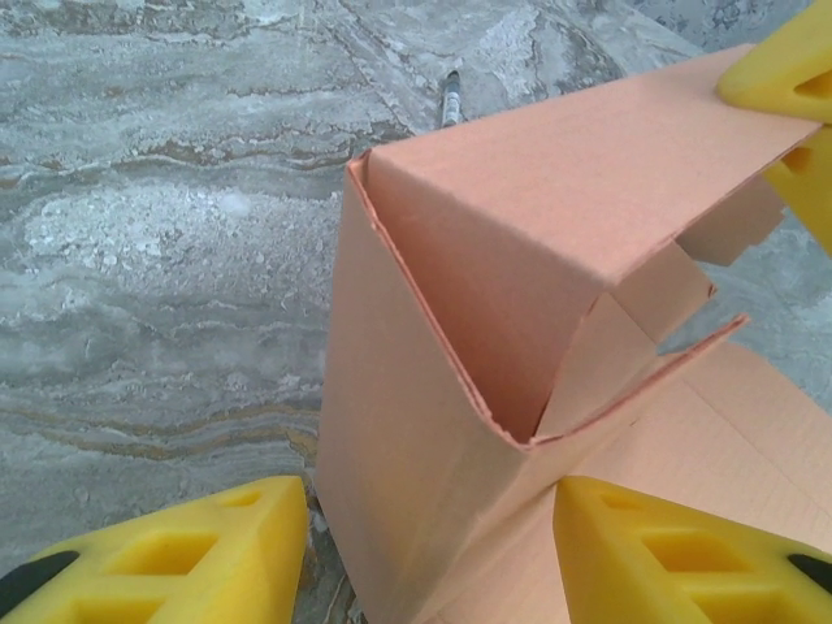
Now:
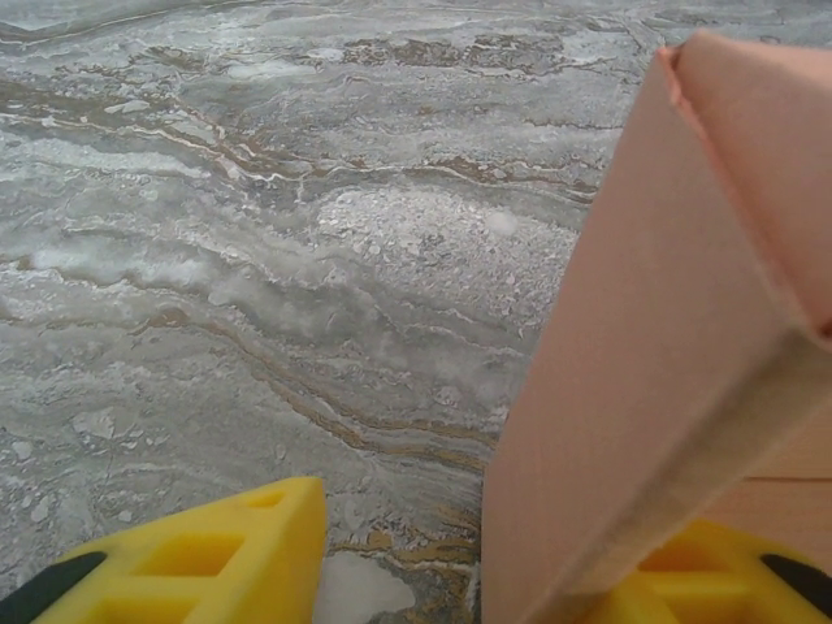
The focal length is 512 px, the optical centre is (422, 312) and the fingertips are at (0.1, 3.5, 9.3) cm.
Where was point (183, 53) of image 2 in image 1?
out of view
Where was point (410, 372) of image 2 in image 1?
[192, 372]
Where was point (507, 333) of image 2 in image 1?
[271, 309]
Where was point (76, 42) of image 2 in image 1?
out of view
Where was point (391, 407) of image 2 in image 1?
[185, 410]
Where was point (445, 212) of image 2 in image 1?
[174, 204]
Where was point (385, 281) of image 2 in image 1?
[134, 290]
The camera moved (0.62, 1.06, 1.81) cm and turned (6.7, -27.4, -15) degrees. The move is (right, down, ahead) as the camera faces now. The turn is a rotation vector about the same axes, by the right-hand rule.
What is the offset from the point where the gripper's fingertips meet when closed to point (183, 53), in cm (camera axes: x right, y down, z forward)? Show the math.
Match in image 1: out of view, so can't triangulate
Estimated depth ≈ 23.5 cm
Right of the camera ≈ -11.1 cm
Down from the camera ≈ -12.0 cm
From the fingertips = (right, down, depth) − fingertips = (-11.1, -12.0, 23.5) − (0.1, 3.5, 9.3) = (-11.2, -15.5, 14.2) cm
Between the fingers? no
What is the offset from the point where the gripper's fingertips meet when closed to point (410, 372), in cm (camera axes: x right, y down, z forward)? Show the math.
Match in image 1: (192, 372)
Lens distortion: small
Without the rotation = (192, 372) rotated by (-6.7, 27.4, 15) degrees = (433, 399)
Parallax in y = 399 − 372 = 27 px
Pixels from centre = 399 − 312 = 87 px
Depth = (focal length × move down − pixels from centre × move ahead) / parallax = (512 × 1.06 − 87 × 1.81) / 27 = (542.72 − 157.47) / 27 = 385.25 / 27 = 14.3 cm
Right of the camera = (x − centre x) × depth / focal length = (410 − 422) × 14.3 / 512 = -0.3 cm
Down from the camera = (y − centre y) × depth / focal length = (372 − 312) × 14.3 / 512 = 1.7 cm
From the fingertips = (right, down, depth) − fingertips = (-0.3, 1.7, 14.3) − (0.1, 3.5, 9.3) = (-0.4, -1.8, 5.0) cm
Between the fingers? no
